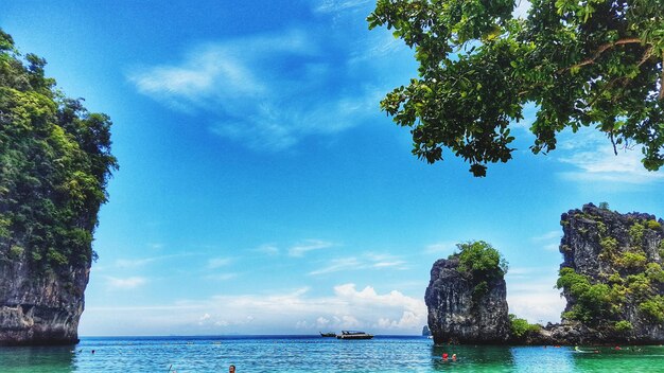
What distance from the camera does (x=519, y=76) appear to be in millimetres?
6570

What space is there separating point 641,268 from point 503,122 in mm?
73076

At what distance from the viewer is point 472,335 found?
64.4 meters

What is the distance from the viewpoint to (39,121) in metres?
42.4

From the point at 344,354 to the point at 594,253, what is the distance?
42.6 metres

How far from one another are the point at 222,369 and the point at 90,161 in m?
29.9

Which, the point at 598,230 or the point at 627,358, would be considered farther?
the point at 598,230

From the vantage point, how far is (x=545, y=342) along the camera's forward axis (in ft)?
207

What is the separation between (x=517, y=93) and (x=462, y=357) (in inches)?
1592

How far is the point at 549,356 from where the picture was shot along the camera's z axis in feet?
143

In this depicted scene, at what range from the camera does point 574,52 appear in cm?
617

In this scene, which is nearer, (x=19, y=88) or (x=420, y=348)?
(x=19, y=88)

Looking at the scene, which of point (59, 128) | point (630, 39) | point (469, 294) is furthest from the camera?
point (469, 294)

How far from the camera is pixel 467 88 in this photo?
21.6ft

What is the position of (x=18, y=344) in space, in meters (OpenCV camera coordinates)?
(-29.55, 14.95, 43.00)

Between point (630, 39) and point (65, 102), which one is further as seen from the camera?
point (65, 102)

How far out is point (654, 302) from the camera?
198 feet

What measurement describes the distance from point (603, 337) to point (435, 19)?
219ft

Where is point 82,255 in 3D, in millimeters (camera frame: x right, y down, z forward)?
(-27225, 7572, 49719)

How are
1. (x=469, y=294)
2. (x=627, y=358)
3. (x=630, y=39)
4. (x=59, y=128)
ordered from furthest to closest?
(x=469, y=294), (x=59, y=128), (x=627, y=358), (x=630, y=39)

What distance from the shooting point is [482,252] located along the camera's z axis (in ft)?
217

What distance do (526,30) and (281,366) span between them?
36462mm

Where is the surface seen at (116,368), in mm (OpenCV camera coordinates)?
(-17005, 14331, 35938)
